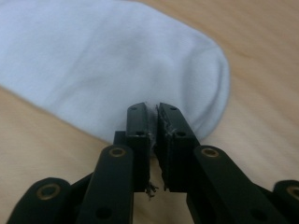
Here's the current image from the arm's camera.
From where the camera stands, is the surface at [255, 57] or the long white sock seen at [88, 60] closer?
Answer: The closer one is the long white sock seen at [88, 60].
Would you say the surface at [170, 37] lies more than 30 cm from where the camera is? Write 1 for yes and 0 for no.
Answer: 0
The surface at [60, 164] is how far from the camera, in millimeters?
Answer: It's 103 mm away.
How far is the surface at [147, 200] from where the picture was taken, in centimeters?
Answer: It's about 10.4 cm away.
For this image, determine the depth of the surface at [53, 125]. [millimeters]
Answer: Its depth is about 108 mm.
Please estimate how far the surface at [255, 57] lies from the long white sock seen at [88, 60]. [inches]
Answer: Around 4.2 in.
